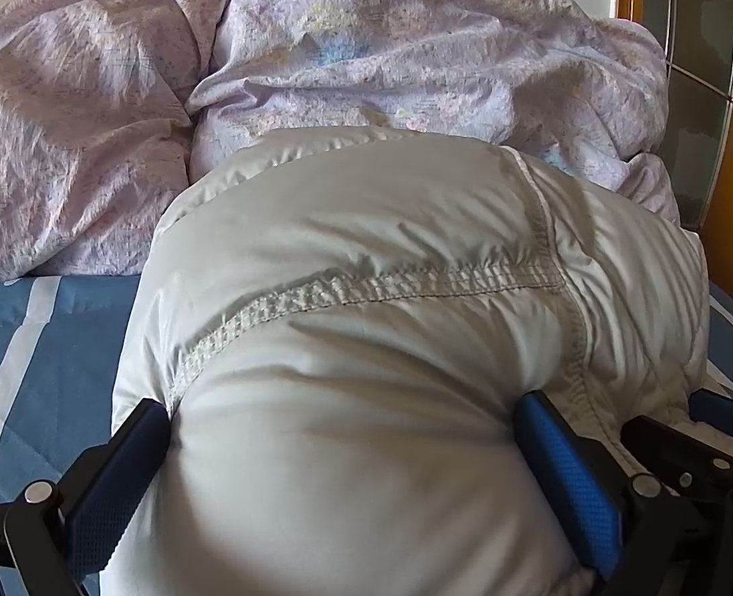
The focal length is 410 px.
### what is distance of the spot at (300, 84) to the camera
Close to 31.1 centimetres.

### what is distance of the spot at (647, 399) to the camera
Close to 14.2 centimetres.

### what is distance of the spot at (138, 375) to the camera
Close to 12.3 centimetres.

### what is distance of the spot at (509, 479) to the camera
Close to 9.6 centimetres.

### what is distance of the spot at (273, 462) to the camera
Close to 8.9 centimetres.

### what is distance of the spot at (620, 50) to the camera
Close to 39.8 centimetres.

